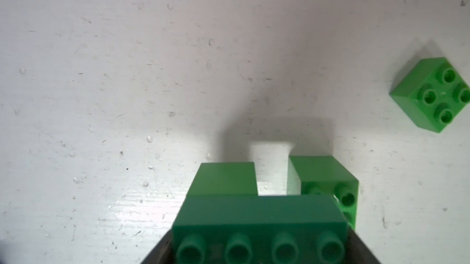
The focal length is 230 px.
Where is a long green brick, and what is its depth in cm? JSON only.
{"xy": [220, 179], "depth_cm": 11.7}
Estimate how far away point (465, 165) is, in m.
0.170
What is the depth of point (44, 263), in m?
0.156
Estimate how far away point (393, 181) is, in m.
0.168
